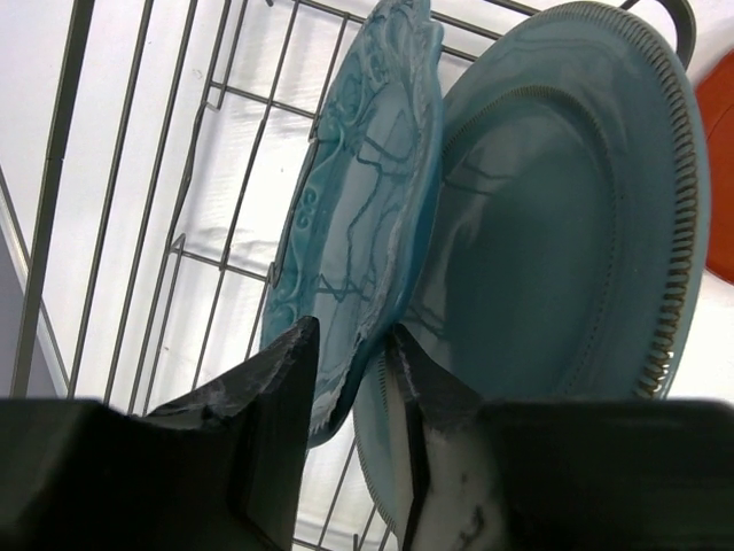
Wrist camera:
Q1. Cropping away the half of the image without the part of the larger grey-teal plate near (x=551, y=230), which half would be kept, right or left?
A1. Right

Q2. After spinning the image a half circle, would the larger grey-teal plate near (x=551, y=230) lie right or left of centre?
A2. Left

